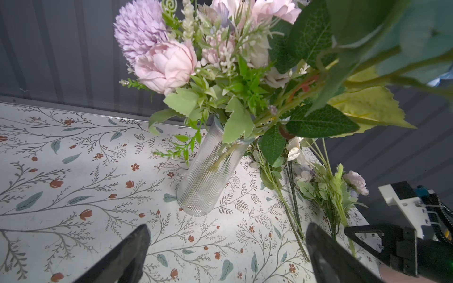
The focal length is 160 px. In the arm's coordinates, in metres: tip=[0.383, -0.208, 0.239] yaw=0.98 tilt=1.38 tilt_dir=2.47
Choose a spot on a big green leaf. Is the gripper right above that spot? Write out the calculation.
Big green leaf: at (326, 123)
Spot straight below the gripper: below the image
Error right in the image ≈ 0.064 m
Error up in the image ≈ 0.067 m
Image right, in the arm's axes = (cos(yaw), sin(yaw)) = (cos(0.98), sin(0.98)) = (0.557, 0.830)
Image up, in the arm's axes = (-sin(yaw), cos(yaw)) = (-0.830, 0.557)
Move = error right × image right + error up × image up = 0.064 × (0.557, 0.830) + 0.067 × (-0.830, 0.557) = (-0.020, 0.090) m
New position = tip + move = (0.383, -0.208) + (-0.020, 0.090) = (0.363, -0.118) m
Length of the move = √((-0.020)² + 0.090²) = 0.092 m
Lined up (within 0.02 m)? 0.092 ≥ 0.02, so no
